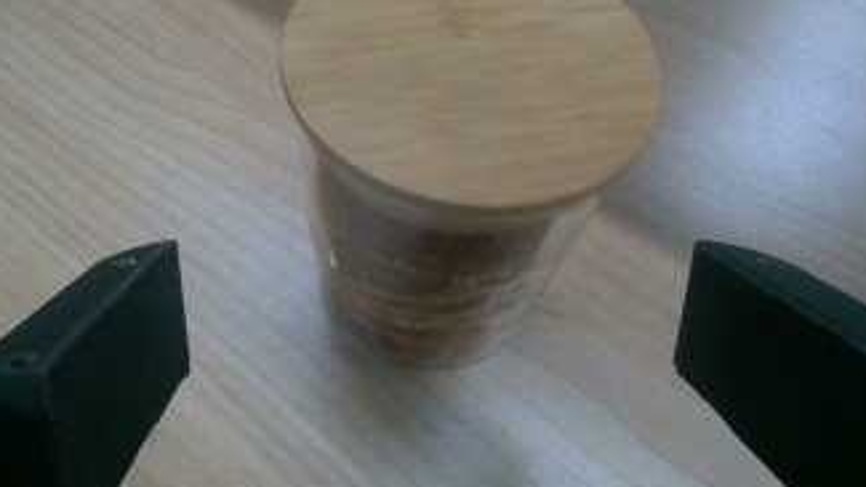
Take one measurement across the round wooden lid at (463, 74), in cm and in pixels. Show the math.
Real span ≈ 6.6 cm
Opposite edges: (283, 74), (659, 74)
Span in pixels = 659 − 283 = 376 px
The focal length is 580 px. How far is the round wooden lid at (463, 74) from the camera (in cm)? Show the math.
Depth = focal length × real span ÷ span in pixels = 580 × 6.6 ÷ 376 = 10.2 cm
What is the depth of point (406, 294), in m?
0.119
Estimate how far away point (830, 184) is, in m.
0.189
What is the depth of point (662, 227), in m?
0.179
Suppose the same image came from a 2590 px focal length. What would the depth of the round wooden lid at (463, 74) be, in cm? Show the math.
Depth = focal length × real span ÷ span in pixels = 2590 × 6.6 ÷ 376 = 45.5 cm
